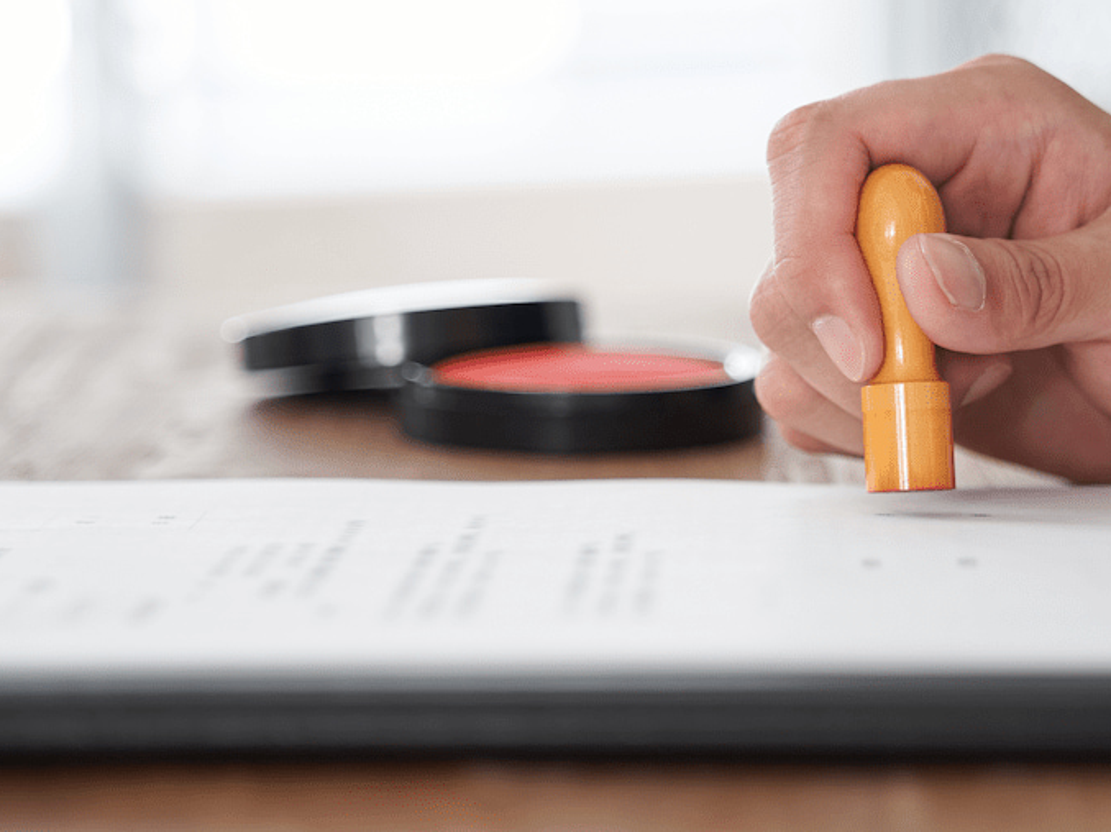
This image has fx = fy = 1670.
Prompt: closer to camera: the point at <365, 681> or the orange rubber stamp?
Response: the point at <365, 681>

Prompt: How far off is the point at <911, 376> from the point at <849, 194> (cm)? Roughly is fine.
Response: 4 centimetres

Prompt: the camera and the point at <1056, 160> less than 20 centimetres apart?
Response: no

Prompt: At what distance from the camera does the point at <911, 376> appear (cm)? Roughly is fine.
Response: 33 centimetres

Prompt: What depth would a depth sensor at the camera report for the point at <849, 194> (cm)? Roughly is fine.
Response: 35 centimetres

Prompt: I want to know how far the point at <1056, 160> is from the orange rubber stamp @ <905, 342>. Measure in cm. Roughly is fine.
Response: 7 centimetres

